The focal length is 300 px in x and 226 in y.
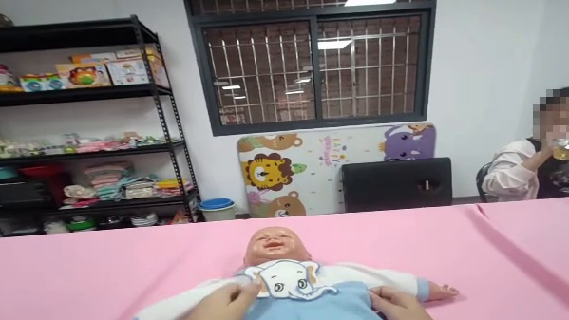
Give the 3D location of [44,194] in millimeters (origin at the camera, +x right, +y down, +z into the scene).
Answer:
(-1875, 363, 2335)

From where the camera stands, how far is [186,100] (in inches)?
98.65

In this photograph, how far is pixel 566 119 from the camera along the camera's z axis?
1.224m

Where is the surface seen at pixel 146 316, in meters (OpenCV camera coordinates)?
(-0.190, 0.284, 0.370)

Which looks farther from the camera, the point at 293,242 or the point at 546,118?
the point at 546,118

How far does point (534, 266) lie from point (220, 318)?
0.540 m

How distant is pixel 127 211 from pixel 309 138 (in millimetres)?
1642

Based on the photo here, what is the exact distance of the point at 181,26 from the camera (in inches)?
89.46

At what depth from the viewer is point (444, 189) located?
252.3 cm

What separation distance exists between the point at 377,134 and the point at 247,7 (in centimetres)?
151.6

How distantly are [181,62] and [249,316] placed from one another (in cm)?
239.5

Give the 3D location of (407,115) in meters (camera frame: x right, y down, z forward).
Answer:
(1.005, -0.464, 2.623)

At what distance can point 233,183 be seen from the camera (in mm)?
2377

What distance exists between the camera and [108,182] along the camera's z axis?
236.4 centimetres

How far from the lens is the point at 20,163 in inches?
92.33

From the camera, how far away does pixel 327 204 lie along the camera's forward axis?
2.483 metres

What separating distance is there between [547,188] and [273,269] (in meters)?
1.357

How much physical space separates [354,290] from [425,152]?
266.4 centimetres

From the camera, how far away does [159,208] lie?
7.583ft
